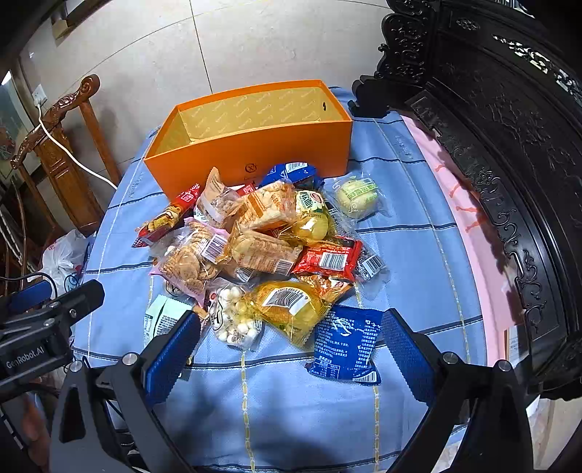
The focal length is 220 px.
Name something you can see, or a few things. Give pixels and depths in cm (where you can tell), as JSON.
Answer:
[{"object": "blue checked tablecloth", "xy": [418, 254], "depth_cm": 30.0}, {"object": "carved wooden chair", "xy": [62, 152]}, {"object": "blue packet", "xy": [346, 346], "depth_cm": 20.7}, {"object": "empty orange box", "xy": [255, 152], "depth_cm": 31.5}, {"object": "round green-wrapped cake", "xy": [358, 194], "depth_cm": 31.1}]

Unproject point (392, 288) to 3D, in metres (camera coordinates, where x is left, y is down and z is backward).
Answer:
(-0.135, 0.057, -0.278)

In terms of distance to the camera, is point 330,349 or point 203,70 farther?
point 203,70

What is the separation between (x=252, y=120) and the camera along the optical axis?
465 millimetres

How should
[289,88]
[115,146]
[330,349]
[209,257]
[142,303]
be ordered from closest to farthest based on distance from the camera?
[330,349] < [209,257] < [142,303] < [289,88] < [115,146]

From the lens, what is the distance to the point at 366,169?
393mm

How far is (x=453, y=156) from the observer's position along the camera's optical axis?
33.9cm

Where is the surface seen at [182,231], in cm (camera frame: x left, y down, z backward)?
(15.4, -2.0, -28.8)

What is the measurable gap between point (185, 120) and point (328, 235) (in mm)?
434

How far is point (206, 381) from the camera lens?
0.229 meters

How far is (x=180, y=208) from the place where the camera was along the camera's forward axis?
28.9 cm

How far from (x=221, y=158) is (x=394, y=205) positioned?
0.948 feet

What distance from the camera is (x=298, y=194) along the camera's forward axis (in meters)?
0.267

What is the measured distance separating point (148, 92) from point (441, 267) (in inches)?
32.17

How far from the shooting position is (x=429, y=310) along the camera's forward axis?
0.258 metres

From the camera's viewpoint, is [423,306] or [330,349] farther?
[423,306]

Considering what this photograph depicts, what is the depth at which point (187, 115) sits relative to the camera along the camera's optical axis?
412 mm

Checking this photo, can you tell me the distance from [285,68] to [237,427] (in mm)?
729
